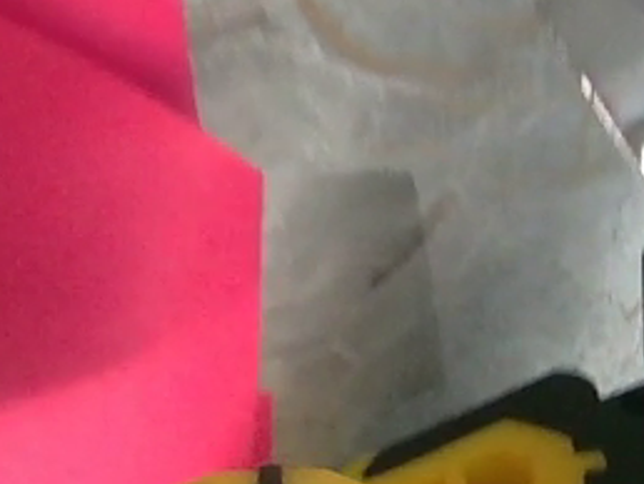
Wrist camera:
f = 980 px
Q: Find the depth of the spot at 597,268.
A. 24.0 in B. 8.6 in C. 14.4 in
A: B. 8.6 in
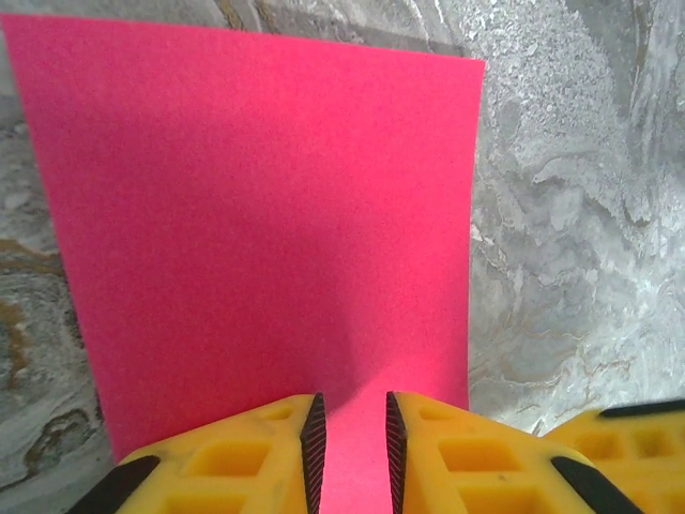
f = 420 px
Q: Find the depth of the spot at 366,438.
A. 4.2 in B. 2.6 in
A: A. 4.2 in
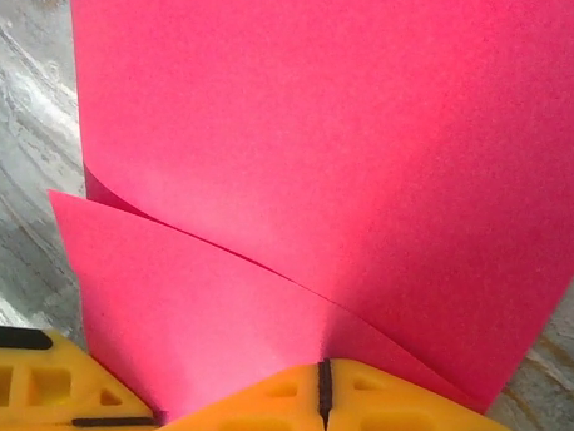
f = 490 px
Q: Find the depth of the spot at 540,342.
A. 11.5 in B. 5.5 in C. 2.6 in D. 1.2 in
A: C. 2.6 in
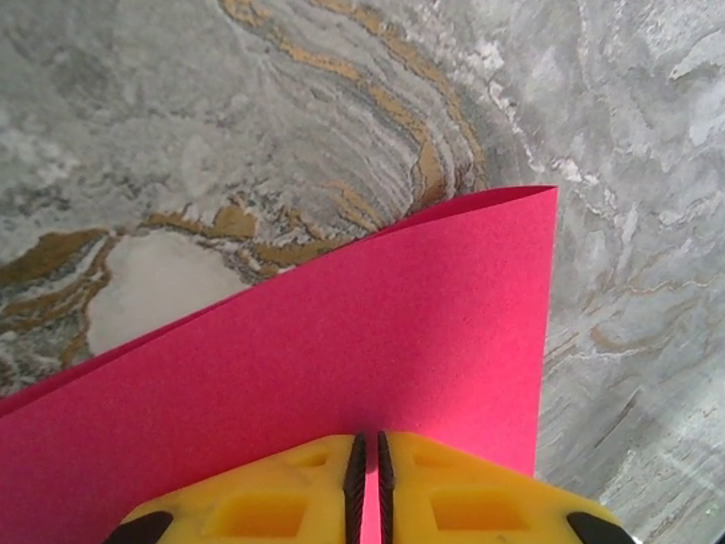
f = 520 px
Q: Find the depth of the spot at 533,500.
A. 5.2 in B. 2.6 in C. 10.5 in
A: B. 2.6 in
